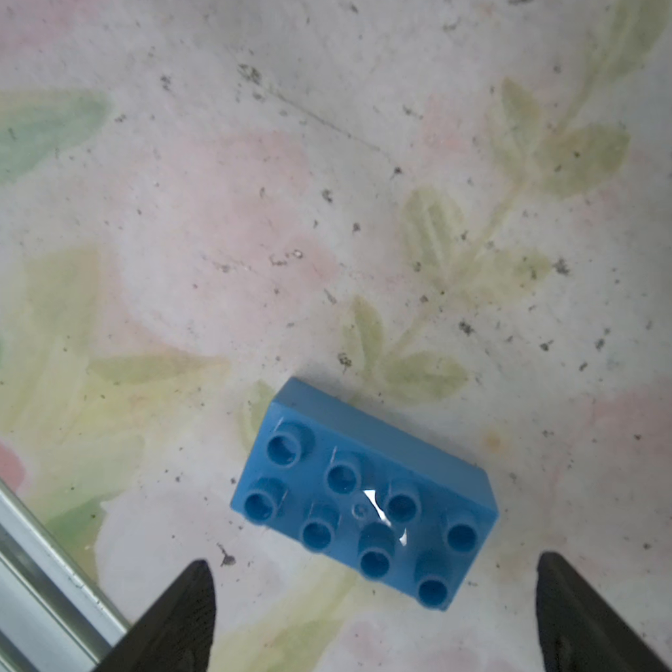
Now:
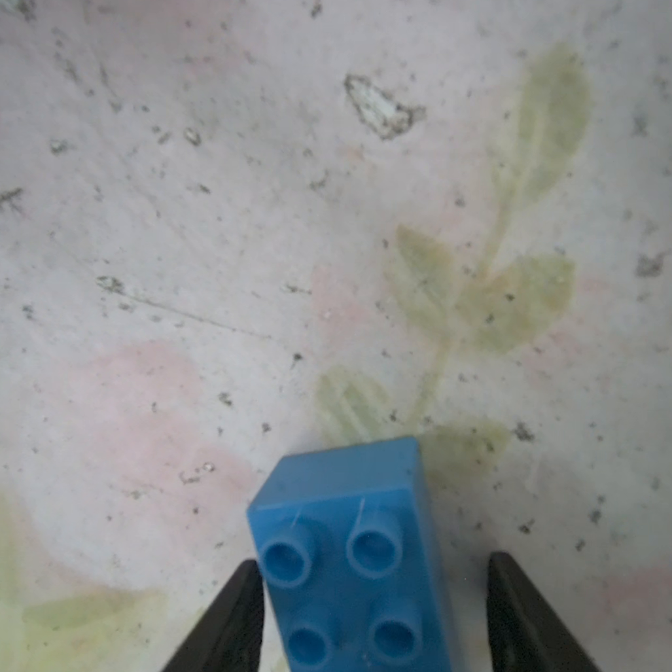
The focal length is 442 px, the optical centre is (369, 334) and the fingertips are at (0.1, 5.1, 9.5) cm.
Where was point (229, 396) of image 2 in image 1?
[331, 194]
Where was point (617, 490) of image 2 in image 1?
[620, 325]
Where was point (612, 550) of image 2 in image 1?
[606, 374]
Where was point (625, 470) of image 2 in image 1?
[630, 310]
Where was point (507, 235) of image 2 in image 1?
[586, 104]
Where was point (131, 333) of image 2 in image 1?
[258, 121]
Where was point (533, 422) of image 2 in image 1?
[571, 259]
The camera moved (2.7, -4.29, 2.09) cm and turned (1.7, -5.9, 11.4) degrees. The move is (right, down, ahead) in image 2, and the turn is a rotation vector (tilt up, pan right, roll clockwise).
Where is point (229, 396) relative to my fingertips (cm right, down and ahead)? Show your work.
In image 1: (331, 194)
Lens distortion: small
With the camera's turn undone = (331, 194) rotated by (-1.7, 5.9, -11.4) degrees = (351, 215)
Shift in y = 215 - 396 = -181 px
Pixels from centre = 215 - 334 = -119 px
Depth = (focal length * move down - pixels from centre * move ahead) / shift = (442 * (-4.29) - (-119) * 2.09) / (-181) = (-1896.18 - (-248.71)) / (-181) = -1647.47 / (-181) = 9.1 cm
Right of the camera = (x - centre x) * depth / focal length = (229 - 369) * 9.1 / 442 = -2.9 cm
Down from the camera = (y - centre y) * depth / focal length = (396 - 334) * 9.1 / 442 = 1.3 cm
From the fingertips = (right, down, depth) - fingertips = (-2.9, 1.3, 9.1) - (0.1, 5.1, 9.5) = (-3.0, -3.8, -0.4) cm
Would the fingertips close on that exact spot? no
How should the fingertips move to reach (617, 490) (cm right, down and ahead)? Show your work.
In image 1: (620, 325)
Lens distortion: small
With the camera's turn undone = (620, 325) rotated by (-1.7, 5.9, -11.4) degrees = (677, 281)
Shift in y = 281 - 490 = -209 px
Pixels from centre = 281 - 334 = -53 px
Depth = (focal length * move down - pixels from centre * move ahead) / shift = (442 * (-4.29) - (-53) * 2.09) / (-209) = (-1896.18 - (-110.77)) / (-209) = -1785.41 / (-209) = 8.5 cm
Right of the camera ~ 4.8 cm
Down from the camera ~ 2.8 cm
From the fingertips = (right, down, depth) - fingertips = (4.8, 2.8, 8.5) - (0.1, 5.1, 9.5) = (4.7, -2.3, -1.0) cm
Would the fingertips close on that exact spot? no
